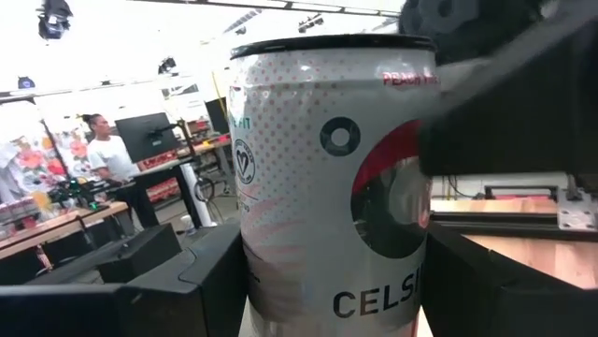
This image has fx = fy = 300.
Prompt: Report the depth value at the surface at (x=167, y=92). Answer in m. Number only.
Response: 4.77

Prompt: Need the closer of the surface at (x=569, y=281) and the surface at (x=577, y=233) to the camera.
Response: surface at (x=569, y=281)

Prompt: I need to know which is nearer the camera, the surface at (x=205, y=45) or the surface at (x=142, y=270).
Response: surface at (x=142, y=270)

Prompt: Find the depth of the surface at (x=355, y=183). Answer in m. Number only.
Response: 0.06

